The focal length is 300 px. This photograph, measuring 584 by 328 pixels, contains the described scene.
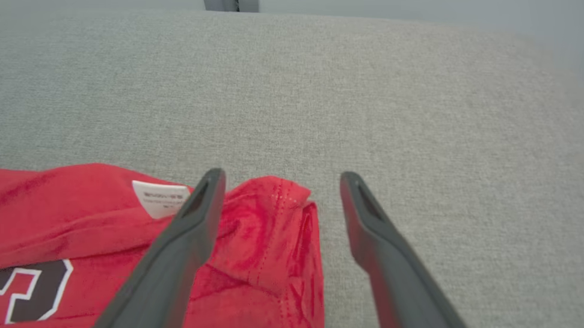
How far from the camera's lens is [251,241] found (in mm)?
152

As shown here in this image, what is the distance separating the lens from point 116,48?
10.79 inches

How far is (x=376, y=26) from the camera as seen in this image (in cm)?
31.9

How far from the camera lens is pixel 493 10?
54.9 cm

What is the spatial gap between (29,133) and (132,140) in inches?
3.27

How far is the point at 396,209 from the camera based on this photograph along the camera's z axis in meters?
0.19

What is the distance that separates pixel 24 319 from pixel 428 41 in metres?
0.38

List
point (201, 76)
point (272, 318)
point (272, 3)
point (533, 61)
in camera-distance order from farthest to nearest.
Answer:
point (272, 3)
point (533, 61)
point (201, 76)
point (272, 318)

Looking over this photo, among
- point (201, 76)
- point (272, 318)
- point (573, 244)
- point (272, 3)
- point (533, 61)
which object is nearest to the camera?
point (272, 318)

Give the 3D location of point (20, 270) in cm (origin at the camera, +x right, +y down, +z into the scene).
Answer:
(-15.8, 6.2, 16.1)

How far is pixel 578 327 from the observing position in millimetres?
163

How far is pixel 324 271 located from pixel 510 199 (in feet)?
0.46

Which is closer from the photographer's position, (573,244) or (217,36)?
(573,244)

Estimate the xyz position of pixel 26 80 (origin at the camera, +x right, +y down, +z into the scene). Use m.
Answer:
(-0.234, -0.074, 0.246)

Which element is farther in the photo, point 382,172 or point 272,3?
point 272,3

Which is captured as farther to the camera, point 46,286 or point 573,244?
point 573,244

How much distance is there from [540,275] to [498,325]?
45 millimetres

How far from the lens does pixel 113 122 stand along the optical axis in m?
0.22

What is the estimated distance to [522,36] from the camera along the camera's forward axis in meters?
0.32

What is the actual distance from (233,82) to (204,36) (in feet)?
0.27

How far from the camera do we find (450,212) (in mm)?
193

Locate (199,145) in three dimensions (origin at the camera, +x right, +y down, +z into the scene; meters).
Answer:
(-0.067, -0.014, 0.210)
